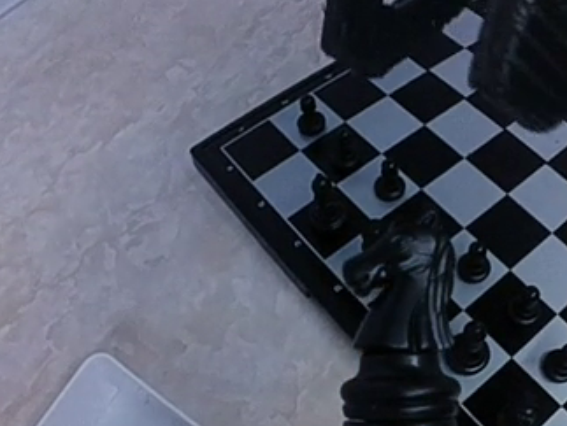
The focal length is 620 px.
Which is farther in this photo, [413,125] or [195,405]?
[413,125]

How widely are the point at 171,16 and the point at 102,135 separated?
11.9 centimetres

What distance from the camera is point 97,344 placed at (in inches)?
12.24

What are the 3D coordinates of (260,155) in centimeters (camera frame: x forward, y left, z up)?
(34.1, 1.3, 3.2)

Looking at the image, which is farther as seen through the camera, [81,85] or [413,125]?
[81,85]

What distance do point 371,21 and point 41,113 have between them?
1.156 feet

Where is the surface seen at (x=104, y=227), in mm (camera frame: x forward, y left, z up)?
(352, 104, -8)

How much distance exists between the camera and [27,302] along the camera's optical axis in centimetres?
33.2

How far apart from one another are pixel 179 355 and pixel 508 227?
0.175m

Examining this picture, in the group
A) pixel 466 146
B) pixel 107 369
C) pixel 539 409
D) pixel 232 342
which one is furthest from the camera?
pixel 466 146

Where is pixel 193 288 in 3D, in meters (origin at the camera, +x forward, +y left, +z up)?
(0.320, 0.047, -0.039)

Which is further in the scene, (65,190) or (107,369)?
(65,190)

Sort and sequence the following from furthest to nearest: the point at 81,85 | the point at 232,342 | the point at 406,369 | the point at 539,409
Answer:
1. the point at 81,85
2. the point at 232,342
3. the point at 539,409
4. the point at 406,369

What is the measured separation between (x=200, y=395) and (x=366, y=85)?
19.9 cm

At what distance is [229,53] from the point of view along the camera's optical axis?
420mm

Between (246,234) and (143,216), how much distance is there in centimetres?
6.4

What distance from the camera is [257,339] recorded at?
11.79 inches

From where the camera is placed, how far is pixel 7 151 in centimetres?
40.1

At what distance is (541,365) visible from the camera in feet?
0.824

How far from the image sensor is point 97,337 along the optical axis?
0.313 m

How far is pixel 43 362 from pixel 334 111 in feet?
0.700

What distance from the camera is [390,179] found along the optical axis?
31.0cm

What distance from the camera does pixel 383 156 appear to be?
0.328 m
